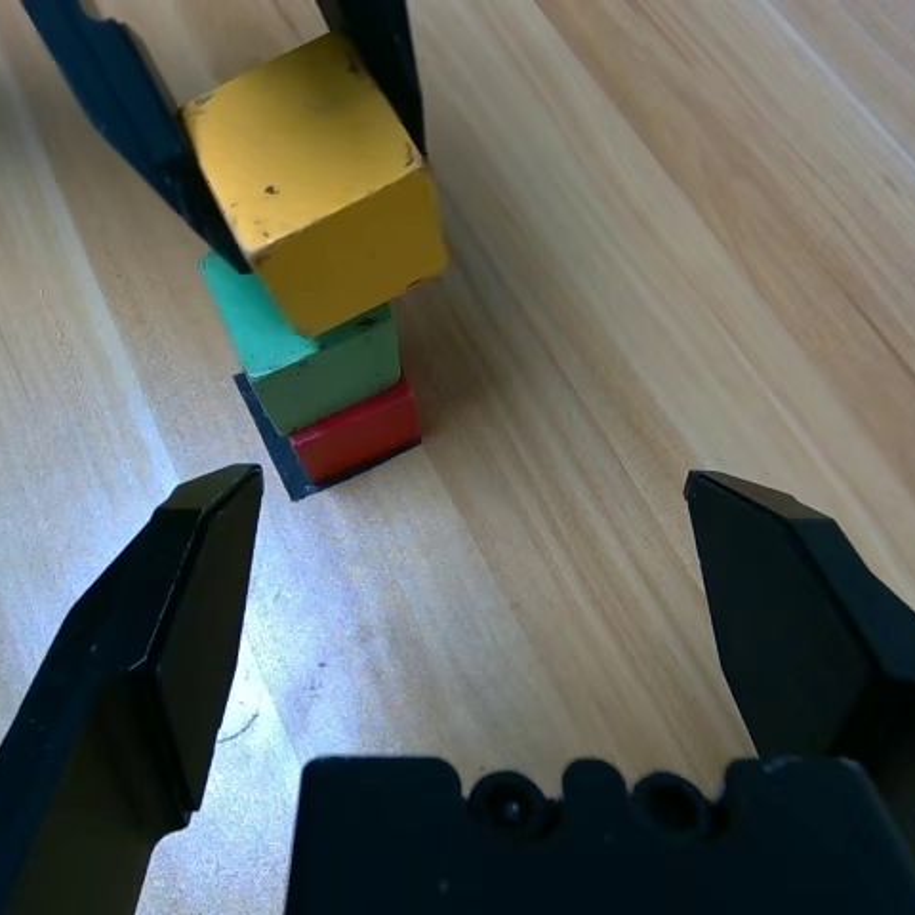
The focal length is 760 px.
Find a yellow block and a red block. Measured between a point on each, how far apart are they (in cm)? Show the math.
Yellow block: at (321, 185), depth ≈ 14.7 cm
Red block: at (376, 427), depth ≈ 23.2 cm
Offset in the image plane ≈ 4.5 cm
Depth offset = 23.2 - 14.7 = 8.5 cm
Straight-line distance = √(offset in the image plane² + depth offset²) = √(4.5² + 8.5²) = 9.6 cm
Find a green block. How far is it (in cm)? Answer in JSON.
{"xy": [304, 380], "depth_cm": 19.4}
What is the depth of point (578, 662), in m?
0.234
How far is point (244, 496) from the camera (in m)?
0.118
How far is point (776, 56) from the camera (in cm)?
31.5
